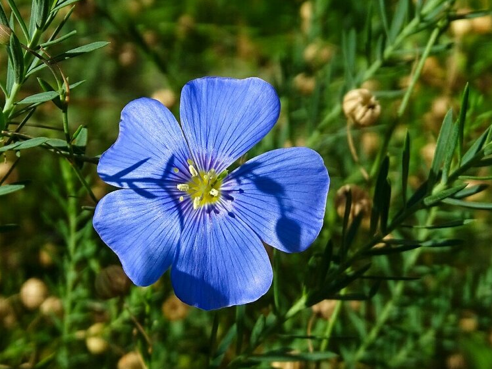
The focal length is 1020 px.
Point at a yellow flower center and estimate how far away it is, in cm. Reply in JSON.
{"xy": [201, 186], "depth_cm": 14.6}
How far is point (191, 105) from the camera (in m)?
0.133
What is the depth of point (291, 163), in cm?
13.1
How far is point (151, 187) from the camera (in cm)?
13.8
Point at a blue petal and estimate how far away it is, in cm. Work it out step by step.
Position in the image: (281, 196)
Endpoints: (247, 161), (317, 234)
Size in pixels = sqrt((317 - 247)^2 + (234 - 161)^2) = 101 px
True size: about 1.3 cm
Distance from the camera = focal length * true size / size in pixels = 1020 * 1.3 / 101 = 13.1 cm
